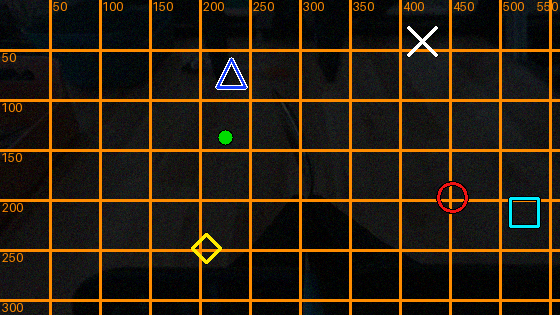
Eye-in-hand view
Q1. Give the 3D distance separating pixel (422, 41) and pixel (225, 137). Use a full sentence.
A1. Going straight from pixel (422, 41) to pixel (225, 137) covers 421 millimetres.

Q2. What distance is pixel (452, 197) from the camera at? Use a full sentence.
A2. From where the picture was taken, pixel (452, 197) is about 254 millimetres away.

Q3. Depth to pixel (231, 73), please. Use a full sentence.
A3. From the viewpoint of this photo, pixel (231, 73) is 428 millimetres away.

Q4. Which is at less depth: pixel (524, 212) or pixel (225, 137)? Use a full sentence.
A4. Measured from the camera, the closer of pixel (524, 212) and pixel (225, 137) is pixel (524, 212).

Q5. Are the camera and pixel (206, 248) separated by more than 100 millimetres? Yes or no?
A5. yes

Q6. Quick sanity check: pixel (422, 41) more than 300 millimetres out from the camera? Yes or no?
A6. yes

